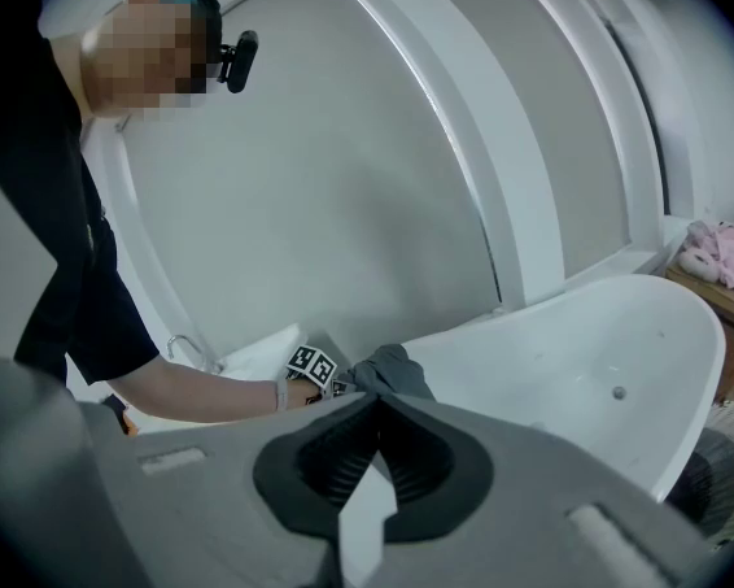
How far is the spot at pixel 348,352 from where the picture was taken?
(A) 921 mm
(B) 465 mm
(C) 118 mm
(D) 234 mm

A

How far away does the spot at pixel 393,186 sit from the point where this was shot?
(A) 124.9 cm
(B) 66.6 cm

B

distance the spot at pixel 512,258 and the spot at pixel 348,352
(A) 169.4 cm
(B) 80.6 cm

B

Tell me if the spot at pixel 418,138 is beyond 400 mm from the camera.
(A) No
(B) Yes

B

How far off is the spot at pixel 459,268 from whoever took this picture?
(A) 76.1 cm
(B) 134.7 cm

A

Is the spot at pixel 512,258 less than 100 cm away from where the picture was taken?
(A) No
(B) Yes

B

